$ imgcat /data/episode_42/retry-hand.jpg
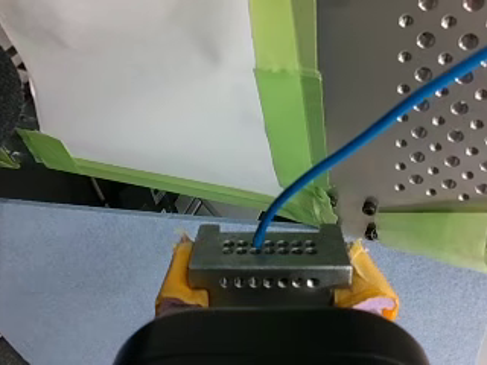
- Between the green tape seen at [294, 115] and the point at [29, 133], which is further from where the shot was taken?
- The point at [29, 133]
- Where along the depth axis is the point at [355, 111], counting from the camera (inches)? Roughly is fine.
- About 11 in
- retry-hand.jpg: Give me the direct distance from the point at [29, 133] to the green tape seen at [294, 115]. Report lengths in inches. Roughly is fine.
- About 13 in
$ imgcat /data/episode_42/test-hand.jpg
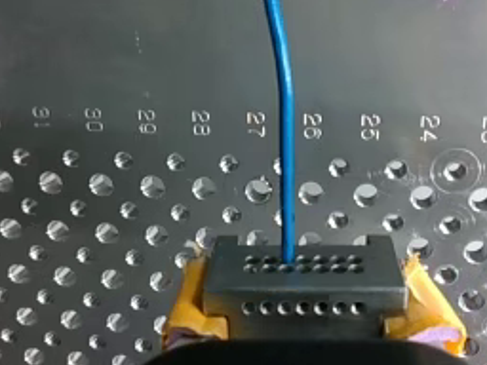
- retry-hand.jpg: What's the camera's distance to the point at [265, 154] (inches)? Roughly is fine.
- About 14 in
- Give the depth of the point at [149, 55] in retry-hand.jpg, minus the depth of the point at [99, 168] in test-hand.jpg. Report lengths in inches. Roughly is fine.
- 4 in
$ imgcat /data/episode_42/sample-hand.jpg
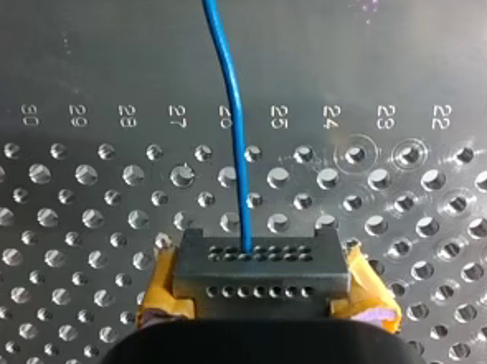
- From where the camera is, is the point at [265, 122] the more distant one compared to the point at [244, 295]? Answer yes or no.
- Yes
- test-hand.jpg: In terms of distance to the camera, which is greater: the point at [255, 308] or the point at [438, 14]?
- The point at [438, 14]
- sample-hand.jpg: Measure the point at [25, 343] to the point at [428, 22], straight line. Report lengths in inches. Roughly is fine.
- About 9 in
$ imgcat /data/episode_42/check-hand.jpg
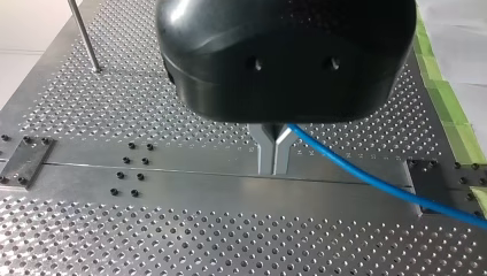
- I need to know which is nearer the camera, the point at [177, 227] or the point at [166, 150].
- The point at [177, 227]
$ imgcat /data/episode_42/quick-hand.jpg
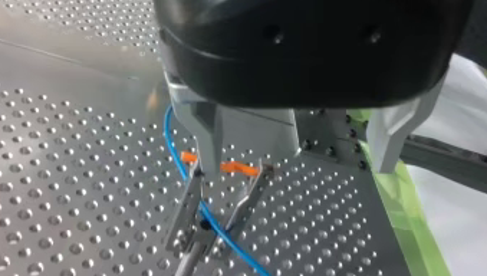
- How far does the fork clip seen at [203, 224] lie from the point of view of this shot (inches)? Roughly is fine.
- About 8 in
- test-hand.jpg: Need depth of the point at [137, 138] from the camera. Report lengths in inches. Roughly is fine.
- About 8 in
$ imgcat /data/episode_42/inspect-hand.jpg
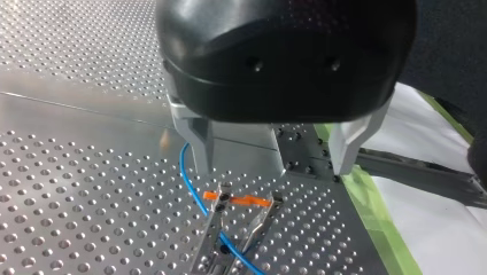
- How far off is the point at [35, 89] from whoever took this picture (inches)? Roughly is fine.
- About 17 in
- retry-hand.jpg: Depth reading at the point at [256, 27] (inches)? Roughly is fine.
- About 11 in
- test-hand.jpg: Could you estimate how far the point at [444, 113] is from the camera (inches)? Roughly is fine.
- About 7 in
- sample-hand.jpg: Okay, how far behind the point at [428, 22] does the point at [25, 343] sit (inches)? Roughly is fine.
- About 3 in
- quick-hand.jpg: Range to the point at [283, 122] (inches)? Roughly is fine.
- About 20 in
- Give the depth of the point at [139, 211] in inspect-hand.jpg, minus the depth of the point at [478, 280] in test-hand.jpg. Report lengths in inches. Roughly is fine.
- 5 in
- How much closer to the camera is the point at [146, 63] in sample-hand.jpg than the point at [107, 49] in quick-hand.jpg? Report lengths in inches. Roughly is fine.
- 12 in
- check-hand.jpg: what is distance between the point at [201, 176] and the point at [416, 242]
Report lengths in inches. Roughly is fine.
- About 13 in
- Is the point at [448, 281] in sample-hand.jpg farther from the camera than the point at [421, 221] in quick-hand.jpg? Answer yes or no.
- No
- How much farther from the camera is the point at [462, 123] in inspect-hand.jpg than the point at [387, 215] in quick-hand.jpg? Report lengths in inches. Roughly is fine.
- 18 in
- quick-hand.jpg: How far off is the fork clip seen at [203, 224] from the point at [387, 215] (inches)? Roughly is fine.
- About 12 in
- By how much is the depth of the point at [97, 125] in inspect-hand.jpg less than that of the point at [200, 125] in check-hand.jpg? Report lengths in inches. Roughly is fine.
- 7 in
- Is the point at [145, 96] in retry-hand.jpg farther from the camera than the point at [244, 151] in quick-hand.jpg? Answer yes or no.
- No
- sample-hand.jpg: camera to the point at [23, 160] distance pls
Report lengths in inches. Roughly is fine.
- About 8 in
